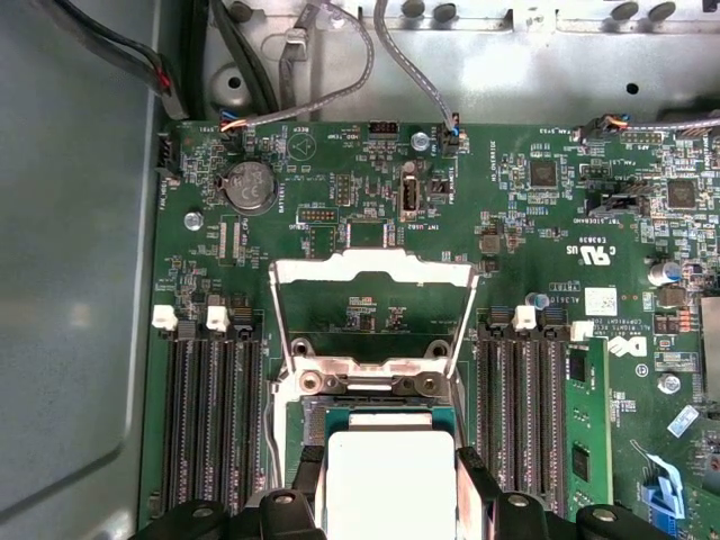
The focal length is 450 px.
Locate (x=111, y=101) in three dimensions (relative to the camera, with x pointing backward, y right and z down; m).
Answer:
(-0.158, -0.089, -0.062)

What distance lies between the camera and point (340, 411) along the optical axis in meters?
0.15

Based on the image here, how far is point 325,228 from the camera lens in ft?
0.61

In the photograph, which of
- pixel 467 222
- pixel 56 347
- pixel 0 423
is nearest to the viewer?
pixel 0 423

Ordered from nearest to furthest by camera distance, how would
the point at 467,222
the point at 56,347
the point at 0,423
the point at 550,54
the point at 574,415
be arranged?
the point at 0,423 → the point at 56,347 → the point at 574,415 → the point at 467,222 → the point at 550,54

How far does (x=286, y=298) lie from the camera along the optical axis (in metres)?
0.18

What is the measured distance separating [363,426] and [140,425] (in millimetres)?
96

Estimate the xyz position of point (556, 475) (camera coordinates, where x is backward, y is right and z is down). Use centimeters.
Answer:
(-17.2, 7.6, 7.8)

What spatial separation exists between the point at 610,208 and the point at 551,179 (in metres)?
0.03

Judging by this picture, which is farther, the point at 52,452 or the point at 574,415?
the point at 574,415

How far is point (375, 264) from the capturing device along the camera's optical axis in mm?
130

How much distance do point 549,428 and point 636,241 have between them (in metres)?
0.09

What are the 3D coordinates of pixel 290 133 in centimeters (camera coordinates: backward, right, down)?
(-19.1, -3.0, -6.1)

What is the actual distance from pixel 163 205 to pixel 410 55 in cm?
13.2

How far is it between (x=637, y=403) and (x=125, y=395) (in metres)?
0.20

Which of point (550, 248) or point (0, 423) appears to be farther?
point (550, 248)

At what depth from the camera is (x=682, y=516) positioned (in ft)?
0.52

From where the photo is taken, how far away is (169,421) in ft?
0.58

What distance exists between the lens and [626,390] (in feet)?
0.58

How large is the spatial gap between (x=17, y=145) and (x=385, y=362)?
0.13 m

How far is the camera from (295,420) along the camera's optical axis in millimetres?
177

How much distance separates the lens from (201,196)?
0.19 m

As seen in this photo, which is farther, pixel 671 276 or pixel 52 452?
pixel 671 276
